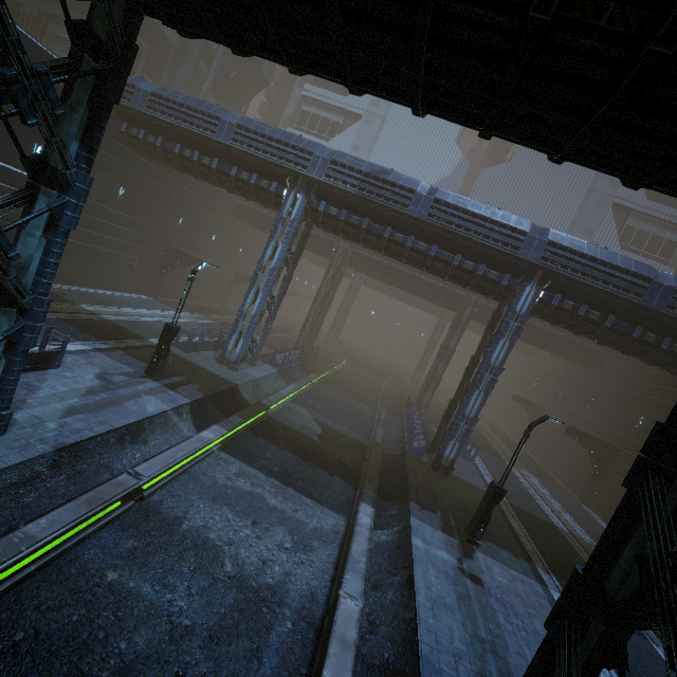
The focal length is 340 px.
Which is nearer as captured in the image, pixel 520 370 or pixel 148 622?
pixel 148 622

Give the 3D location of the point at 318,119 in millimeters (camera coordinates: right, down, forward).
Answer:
(-2603, -29200, 45031)

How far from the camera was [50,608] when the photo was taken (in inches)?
251

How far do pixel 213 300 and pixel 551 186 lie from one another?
42.4m

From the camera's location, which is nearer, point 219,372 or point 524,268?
point 524,268

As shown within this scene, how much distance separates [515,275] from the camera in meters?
17.6

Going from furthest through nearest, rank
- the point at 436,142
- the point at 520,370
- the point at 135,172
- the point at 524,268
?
the point at 520,370 > the point at 436,142 > the point at 135,172 > the point at 524,268

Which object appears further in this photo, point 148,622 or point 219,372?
point 219,372

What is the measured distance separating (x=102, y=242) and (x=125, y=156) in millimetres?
6084

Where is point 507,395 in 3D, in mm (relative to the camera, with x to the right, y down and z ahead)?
(24143, 8098, 48438)

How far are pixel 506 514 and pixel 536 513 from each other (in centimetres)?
351

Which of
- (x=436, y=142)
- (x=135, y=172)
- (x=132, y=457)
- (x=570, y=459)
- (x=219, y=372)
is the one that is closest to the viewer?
(x=132, y=457)

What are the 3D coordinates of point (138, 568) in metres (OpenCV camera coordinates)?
(-4.62, 5.30, 7.80)

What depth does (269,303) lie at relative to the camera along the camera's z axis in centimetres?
2081

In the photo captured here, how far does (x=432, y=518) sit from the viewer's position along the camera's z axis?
13.5m

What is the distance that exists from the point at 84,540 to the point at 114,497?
0.98 meters

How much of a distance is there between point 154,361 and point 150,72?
4007 centimetres

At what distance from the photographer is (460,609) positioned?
9.31 m

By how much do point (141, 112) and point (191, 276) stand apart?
13708 millimetres

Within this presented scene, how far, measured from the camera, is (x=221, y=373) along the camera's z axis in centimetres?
1914

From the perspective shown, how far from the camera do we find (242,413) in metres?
16.3

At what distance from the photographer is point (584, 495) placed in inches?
979

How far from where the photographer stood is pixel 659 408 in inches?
893
